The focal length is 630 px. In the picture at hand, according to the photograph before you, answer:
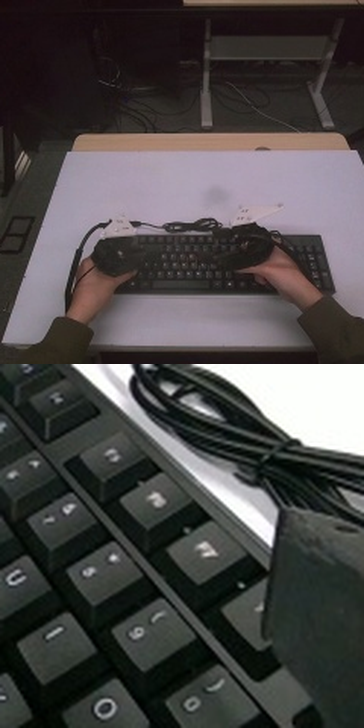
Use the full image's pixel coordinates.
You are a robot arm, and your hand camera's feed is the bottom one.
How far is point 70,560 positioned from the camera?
0.505 ft

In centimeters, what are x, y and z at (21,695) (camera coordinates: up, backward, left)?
(-3.2, -13.2, 3.4)

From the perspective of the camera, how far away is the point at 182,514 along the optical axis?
0.519 feet

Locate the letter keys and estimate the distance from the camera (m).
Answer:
(21,585), 0.146 m

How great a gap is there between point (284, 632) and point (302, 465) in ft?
0.30

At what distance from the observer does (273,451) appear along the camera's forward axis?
0.18 meters

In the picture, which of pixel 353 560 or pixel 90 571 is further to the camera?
pixel 90 571

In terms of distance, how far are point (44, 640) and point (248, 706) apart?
0.144 ft

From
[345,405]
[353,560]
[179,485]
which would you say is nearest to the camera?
[353,560]

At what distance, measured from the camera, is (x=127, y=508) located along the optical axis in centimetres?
15.8

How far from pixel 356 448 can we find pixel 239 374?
46mm

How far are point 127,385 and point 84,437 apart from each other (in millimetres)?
47

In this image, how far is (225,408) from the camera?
202 mm

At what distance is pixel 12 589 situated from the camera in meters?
0.14

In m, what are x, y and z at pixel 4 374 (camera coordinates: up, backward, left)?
(0.054, -0.187, 0.055)

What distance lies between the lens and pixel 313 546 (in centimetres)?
9.1

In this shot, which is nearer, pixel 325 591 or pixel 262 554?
pixel 325 591

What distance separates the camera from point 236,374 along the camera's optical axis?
219mm
